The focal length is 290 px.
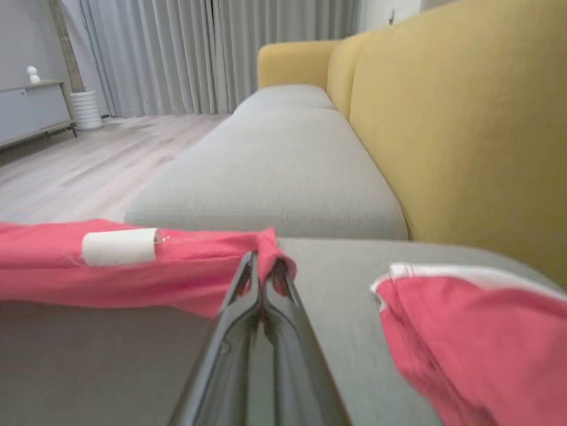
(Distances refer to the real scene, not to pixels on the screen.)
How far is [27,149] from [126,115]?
4.741 ft

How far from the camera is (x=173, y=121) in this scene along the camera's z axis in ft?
10.327

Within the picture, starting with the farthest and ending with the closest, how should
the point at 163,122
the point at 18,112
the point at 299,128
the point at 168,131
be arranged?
the point at 163,122, the point at 168,131, the point at 18,112, the point at 299,128

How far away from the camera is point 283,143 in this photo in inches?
31.84

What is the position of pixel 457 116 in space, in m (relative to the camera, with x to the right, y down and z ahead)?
(0.252, -0.140, 0.450)

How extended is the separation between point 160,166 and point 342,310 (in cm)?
180.2

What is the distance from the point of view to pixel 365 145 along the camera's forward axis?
100.1cm

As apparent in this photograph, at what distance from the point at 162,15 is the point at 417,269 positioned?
12.545ft

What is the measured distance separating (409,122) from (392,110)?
140 mm

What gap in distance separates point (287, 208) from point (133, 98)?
3.714 metres

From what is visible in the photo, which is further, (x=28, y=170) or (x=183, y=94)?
(x=183, y=94)

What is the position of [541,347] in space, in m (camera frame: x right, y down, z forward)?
(0.160, 0.083, 0.180)

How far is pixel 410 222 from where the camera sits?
0.561 m

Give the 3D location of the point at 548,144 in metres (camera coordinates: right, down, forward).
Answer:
(0.338, -0.087, 0.394)

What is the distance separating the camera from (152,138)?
2.484m

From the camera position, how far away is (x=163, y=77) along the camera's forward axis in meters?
3.364

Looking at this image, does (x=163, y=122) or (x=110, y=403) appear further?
(x=163, y=122)

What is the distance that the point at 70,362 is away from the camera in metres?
0.197

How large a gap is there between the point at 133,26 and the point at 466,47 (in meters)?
3.750

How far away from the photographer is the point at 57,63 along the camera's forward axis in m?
2.748

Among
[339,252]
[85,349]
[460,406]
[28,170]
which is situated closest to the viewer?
[460,406]

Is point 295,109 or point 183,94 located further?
point 183,94

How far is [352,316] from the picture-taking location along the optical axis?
0.253 metres
